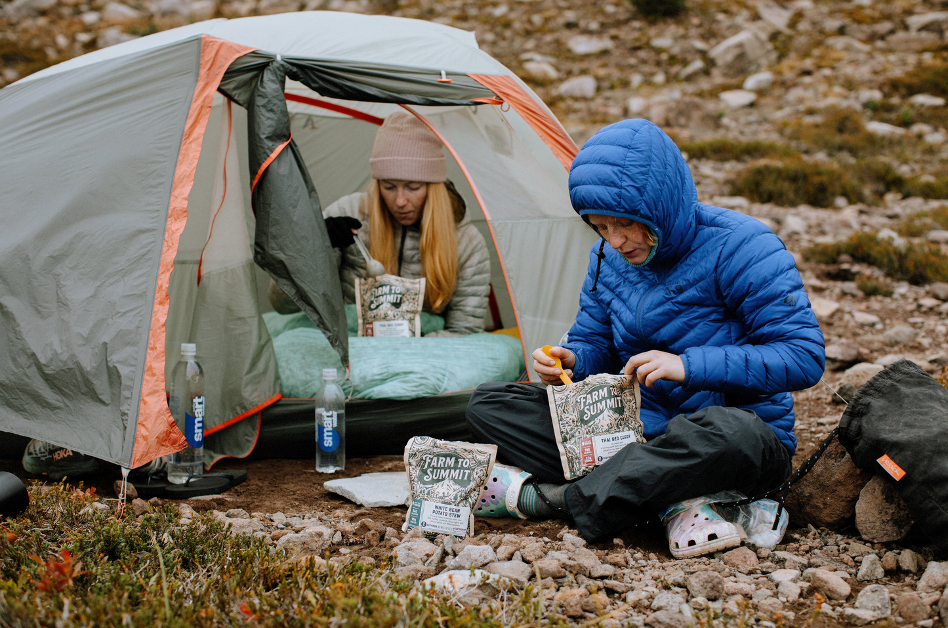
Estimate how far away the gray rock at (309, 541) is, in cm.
213.5
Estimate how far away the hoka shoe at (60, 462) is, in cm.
272.7
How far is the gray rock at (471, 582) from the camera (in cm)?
176.2
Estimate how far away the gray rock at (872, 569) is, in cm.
188.4
